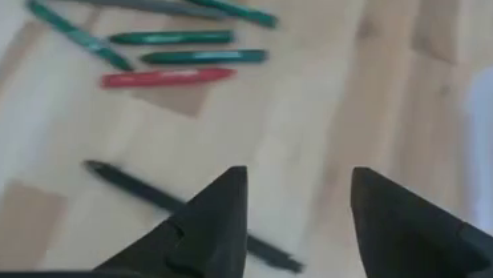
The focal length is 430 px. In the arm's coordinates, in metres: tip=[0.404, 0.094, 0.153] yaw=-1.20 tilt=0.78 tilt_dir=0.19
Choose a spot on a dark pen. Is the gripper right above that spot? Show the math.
Dark pen: at (263, 250)
Spot straight below the gripper: (231, 246)
Offset right in the picture: about 0.019 m
Offset up in the picture: about -0.002 m
Picture right, in the arm's axes = (cos(yaw), sin(yaw)) = (cos(-1.20), sin(-1.20)) = (0.362, -0.932)
Picture up, in the arm's axes = (-sin(yaw), cos(yaw)) = (0.932, 0.362)
Move = offset right * picture right + offset up * picture up = 0.019 * (0.362, -0.932) + (-0.002) * (0.932, 0.362) = (0.005, -0.018) m
New position = tip + move = (0.404, 0.094) + (0.005, -0.018) = (0.409, 0.076) m
Distance to move = sqrt(0.005^2 + (-0.018)^2) = 0.019 m
Lined up (within 0.02 m)? 0.019 < 0.02, so yes
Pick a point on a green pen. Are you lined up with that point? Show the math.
Green pen: at (80, 37)
Spot straight below the gripper: (231, 246)
Offset right in the picture: about -0.107 m
Offset up in the picture: about 0.132 m
Picture right, in the arm's axes = (cos(yaw), sin(yaw)) = (cos(-1.20), sin(-1.20)) = (0.362, -0.932)
Picture up, in the arm's axes = (-sin(yaw), cos(yaw)) = (0.932, 0.362)
Move = offset right * picture right + offset up * picture up = -0.107 * (0.362, -0.932) + 0.132 * (0.932, 0.362) = (0.084, 0.148) m
New position = tip + move = (0.404, 0.094) + (0.084, 0.148) = (0.488, 0.242) m
Distance to move = sqrt(0.084^2 + 0.148^2) = 0.170 m
Lined up (within 0.02 m)? 0.170 >= 0.02, so no
